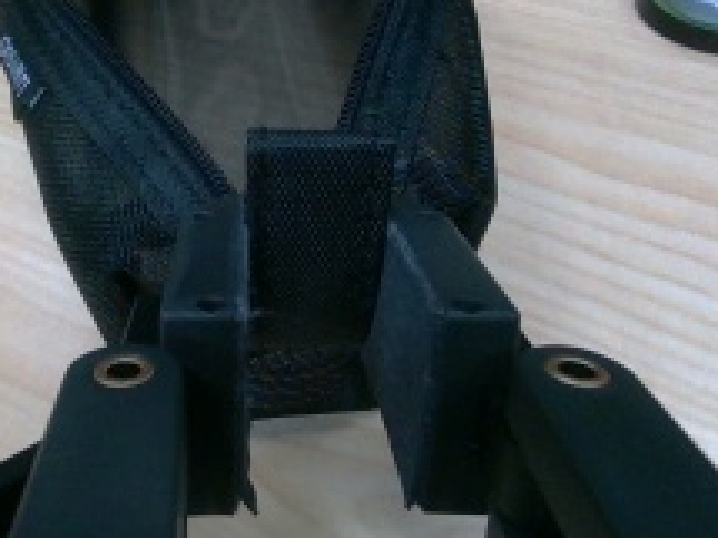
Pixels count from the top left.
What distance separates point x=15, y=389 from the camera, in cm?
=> Looks like 15.5 centimetres.
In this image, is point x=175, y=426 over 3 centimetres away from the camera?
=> yes
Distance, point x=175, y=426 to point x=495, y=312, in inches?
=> Somewhere around 1.4 inches.
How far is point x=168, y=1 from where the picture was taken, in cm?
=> Roughly 23.8 centimetres from the viewpoint.
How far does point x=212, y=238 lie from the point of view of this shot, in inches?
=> It's 3.5 inches away.
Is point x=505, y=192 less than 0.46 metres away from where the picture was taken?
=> yes
